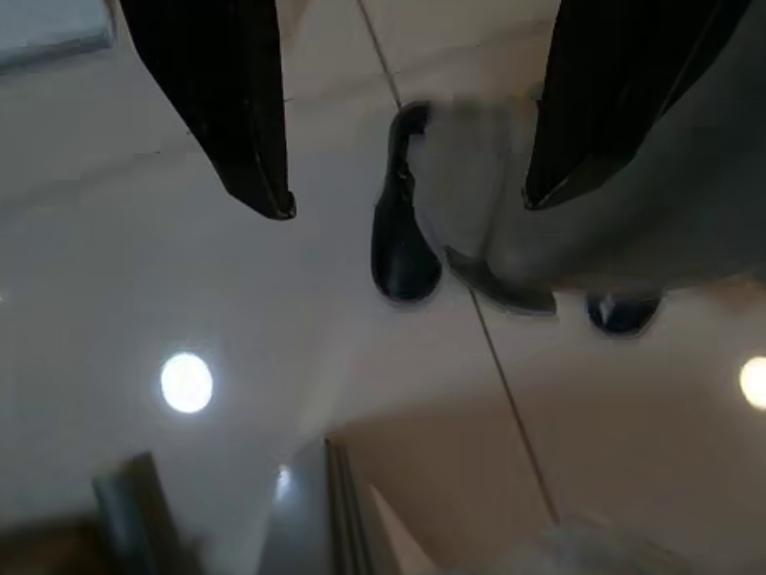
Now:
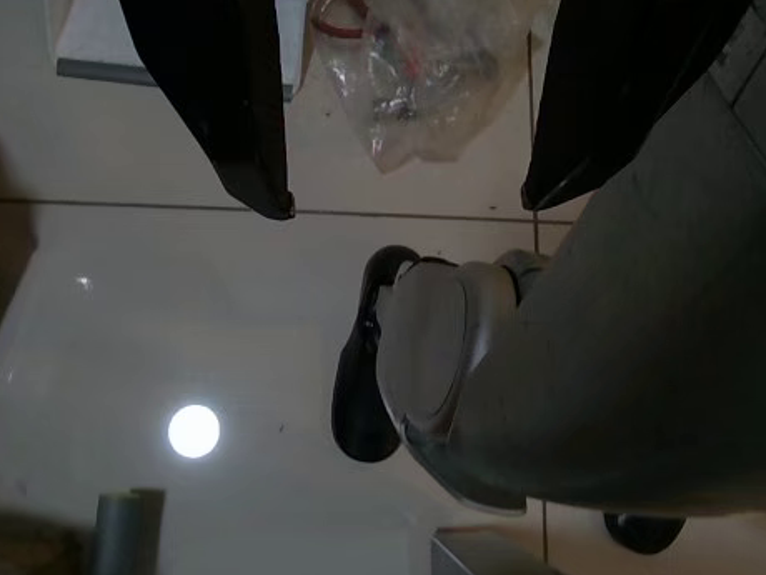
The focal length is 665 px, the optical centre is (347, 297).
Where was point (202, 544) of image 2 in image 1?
[202, 481]
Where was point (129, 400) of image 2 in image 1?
[83, 387]
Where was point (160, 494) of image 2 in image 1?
[147, 456]
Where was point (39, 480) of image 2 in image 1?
[34, 488]
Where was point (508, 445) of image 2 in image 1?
moved
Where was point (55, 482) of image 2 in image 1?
[50, 483]
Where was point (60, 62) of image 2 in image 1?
out of view
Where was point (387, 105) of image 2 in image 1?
hidden
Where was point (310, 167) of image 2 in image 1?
[156, 106]
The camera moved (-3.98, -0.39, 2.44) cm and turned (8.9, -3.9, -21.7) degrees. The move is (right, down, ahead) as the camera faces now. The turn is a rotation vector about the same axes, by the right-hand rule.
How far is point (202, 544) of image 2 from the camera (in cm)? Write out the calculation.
In image 1: (202, 481)
Lens distortion: small
Corrected for the turn = (202, 481) rotated by (-8.9, 3.9, 21.7) degrees = (163, 529)
Shift in x = 163 - 202 = -39 px
Pixels from centre = 163 - 347 = -184 px
Depth = (focal length * move right - pixels from centre * move ahead) / shift = (665 * (-3.98) - (-184) * 2.44) / (-39) = (-2646.7 - (-448.96)) / (-39) = -2197.74 / (-39) = 56.4 cm
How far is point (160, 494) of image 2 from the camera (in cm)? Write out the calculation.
In image 1: (147, 456)
Lens distortion: small
Corrected for the turn = (147, 456) rotated by (-8.9, 3.9, 21.7) degrees = (123, 483)
Shift in x = 123 - 160 = -37 px
Pixels from centre = 123 - 347 = -224 px
Depth = (focal length * move right - pixels from centre * move ahead) / shift = (665 * (-3.98) - (-224) * 2.44) / (-37) = (-2646.7 - (-546.56)) / (-37) = -2100.14 / (-37) = 56.8 cm
